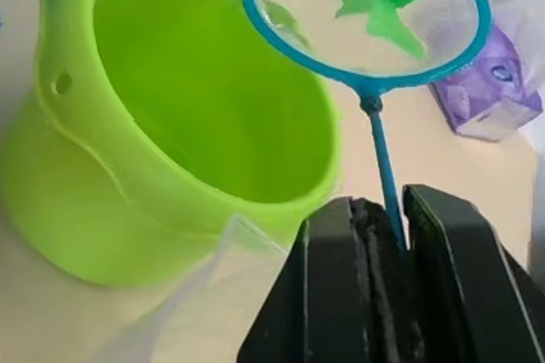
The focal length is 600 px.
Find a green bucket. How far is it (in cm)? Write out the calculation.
Position in the image: (113, 201)
Edges: (34, 89), (335, 173)
Size in the image = sqrt((335 - 34)^2 + (173 - 89)^2) = 313 px
Physical size ≈ 10.6 cm
Depth = focal length * physical size / size in the image = 600 * 10.6 / 313 = 20.3 cm
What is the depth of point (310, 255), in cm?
7.1
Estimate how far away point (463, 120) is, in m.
0.520
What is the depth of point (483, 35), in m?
0.176
